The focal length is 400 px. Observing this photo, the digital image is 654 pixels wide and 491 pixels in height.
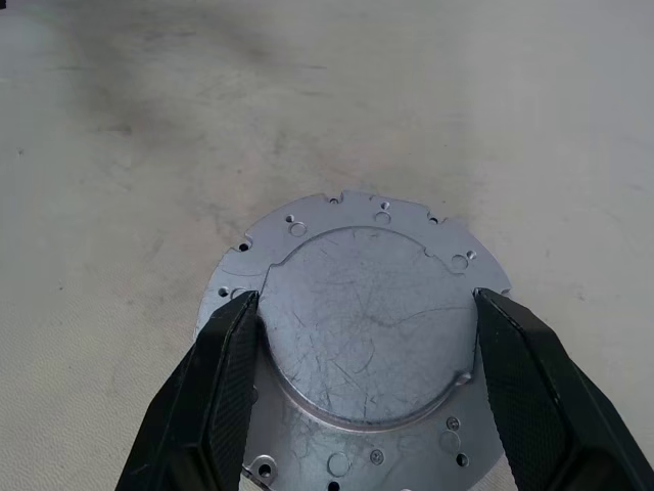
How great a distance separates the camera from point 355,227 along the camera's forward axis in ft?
0.380

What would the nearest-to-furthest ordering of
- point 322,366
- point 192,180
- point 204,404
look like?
point 204,404, point 322,366, point 192,180

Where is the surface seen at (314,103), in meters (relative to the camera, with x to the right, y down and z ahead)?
(-0.003, -0.074, 0.211)

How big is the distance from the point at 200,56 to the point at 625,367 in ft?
0.811

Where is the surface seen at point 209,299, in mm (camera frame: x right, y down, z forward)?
(-29, 15, 107)

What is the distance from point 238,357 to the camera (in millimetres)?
82

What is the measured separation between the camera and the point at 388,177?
18.6 centimetres

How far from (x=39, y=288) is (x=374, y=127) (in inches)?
6.39

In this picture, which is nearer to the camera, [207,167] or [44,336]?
[44,336]

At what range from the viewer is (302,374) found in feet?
0.307

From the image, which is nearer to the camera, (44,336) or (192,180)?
(44,336)

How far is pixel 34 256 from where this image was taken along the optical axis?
16.0 centimetres

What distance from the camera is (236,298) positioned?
0.325 feet

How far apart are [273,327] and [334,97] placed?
0.499ft

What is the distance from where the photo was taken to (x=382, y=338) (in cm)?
9.8

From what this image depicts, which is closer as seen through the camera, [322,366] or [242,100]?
[322,366]

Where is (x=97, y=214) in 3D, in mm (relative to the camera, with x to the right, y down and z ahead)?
(-95, -13, 171)

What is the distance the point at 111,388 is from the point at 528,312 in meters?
0.128

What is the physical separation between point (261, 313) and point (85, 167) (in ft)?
0.444

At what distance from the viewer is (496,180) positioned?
0.185 m

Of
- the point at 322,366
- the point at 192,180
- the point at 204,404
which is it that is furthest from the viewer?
the point at 192,180

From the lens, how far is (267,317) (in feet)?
0.331

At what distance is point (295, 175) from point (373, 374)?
0.371 ft
